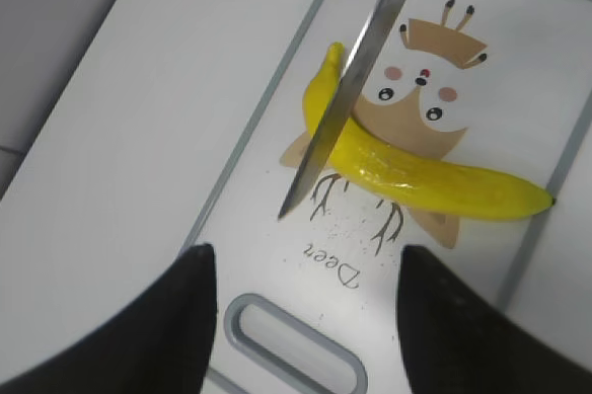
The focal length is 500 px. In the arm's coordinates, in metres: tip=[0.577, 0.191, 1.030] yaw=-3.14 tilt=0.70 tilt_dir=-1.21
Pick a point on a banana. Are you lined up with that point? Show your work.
Banana: pixel (441, 186)
Spot straight below the gripper: (401, 296)
Gap right in the image ≈ 0.032 m
Gap up in the image ≈ 0.067 m
Image right, in the arm's axes = (cos(yaw), sin(yaw)) = (cos(-3.14), sin(-3.14)) = (-1.000, -0.002)
Image up, in the arm's axes = (-sin(yaw), cos(yaw)) = (0.002, -1.000)
Move = gap right * image right + gap up * image up = 0.032 * (-1.000, -0.002) + 0.067 * (0.002, -1.000) = (-0.032, -0.067) m
New position = tip + move = (0.577, 0.191) + (-0.032, -0.067) = (0.545, 0.124) m
Length of the move = sqrt((-0.032)^2 + (-0.067)^2) = 0.074 m
Lined up (within 0.02 m)? 0.074 >= 0.02, so no
